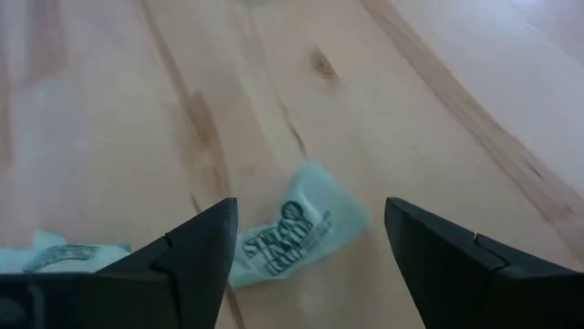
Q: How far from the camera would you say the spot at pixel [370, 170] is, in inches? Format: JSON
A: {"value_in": 5.0}
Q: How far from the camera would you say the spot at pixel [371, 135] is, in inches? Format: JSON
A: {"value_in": 5.2}
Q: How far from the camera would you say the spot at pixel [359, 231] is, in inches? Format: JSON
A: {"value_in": 4.2}
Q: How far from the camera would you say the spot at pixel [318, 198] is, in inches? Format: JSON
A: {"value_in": 4.4}
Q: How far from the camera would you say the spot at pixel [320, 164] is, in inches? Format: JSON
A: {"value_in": 5.2}
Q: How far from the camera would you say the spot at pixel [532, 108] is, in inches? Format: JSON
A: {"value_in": 4.8}
